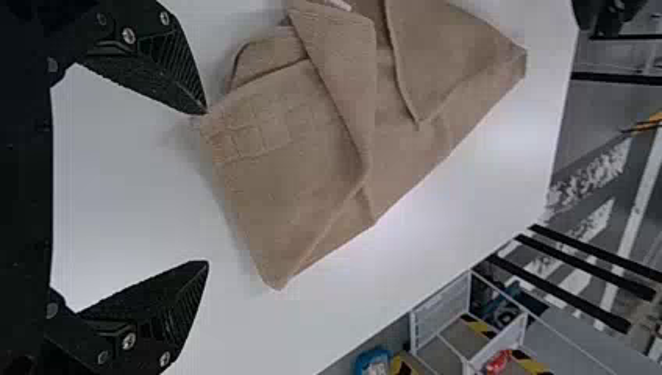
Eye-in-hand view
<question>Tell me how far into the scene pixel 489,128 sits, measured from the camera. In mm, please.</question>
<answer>603 mm.</answer>
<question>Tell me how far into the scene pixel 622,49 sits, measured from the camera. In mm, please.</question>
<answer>2626 mm.</answer>
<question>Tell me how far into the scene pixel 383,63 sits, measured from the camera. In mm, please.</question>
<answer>417 mm.</answer>
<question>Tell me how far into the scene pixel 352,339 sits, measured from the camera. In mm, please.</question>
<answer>572 mm.</answer>
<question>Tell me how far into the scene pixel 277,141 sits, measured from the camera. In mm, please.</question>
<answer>370 mm.</answer>
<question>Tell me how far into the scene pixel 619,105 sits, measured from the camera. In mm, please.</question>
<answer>3007 mm.</answer>
